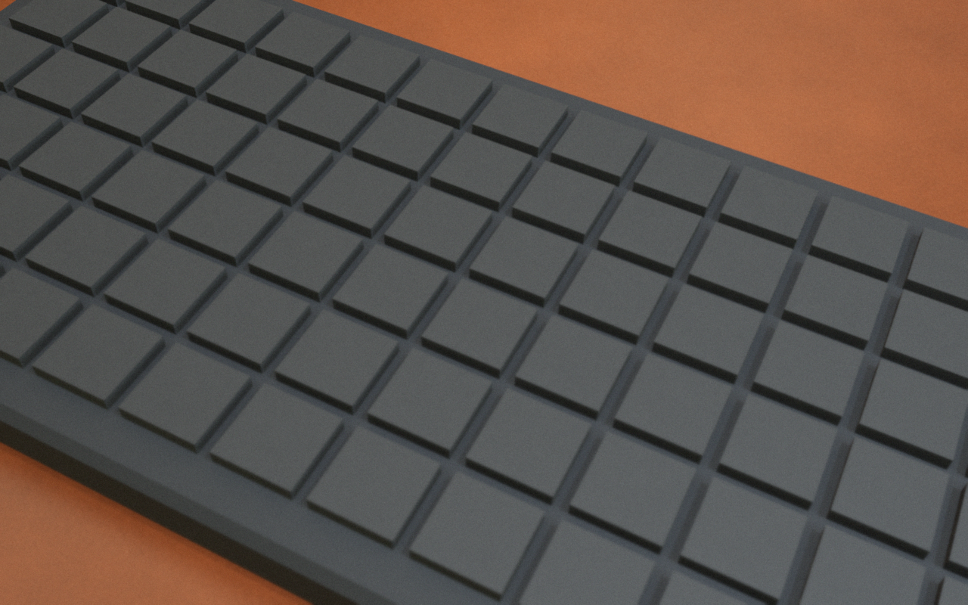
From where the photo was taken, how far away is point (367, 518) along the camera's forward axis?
0.553 ft

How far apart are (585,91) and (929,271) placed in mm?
98

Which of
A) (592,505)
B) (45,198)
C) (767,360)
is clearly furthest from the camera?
(45,198)

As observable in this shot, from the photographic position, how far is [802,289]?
20.3 cm

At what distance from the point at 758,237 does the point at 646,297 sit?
2.9 cm

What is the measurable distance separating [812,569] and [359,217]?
0.107 meters

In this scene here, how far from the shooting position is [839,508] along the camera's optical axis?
6.78 inches

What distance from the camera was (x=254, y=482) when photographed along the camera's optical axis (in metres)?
0.175

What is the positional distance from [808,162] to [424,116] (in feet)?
0.302

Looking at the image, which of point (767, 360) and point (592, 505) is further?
point (767, 360)

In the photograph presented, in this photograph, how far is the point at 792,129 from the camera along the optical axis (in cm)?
26.0

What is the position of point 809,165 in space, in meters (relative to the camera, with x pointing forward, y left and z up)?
(0.251, -0.077, 0.032)

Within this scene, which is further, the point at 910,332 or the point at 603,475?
the point at 910,332

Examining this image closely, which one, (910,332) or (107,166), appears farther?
(107,166)

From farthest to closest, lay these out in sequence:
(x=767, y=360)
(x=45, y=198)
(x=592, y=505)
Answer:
(x=45, y=198), (x=767, y=360), (x=592, y=505)

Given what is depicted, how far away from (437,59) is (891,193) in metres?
0.110

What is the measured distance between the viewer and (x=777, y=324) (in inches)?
7.91

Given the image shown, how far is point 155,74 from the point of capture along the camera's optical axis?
0.787 feet

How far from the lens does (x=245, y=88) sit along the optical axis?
0.777 ft

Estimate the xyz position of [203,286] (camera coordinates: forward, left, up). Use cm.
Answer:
(19.9, 5.3, 0.3)

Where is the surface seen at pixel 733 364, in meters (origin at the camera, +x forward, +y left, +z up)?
(0.191, -0.045, -0.011)

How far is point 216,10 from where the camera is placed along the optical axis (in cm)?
25.6

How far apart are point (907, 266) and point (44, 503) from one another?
0.170 meters
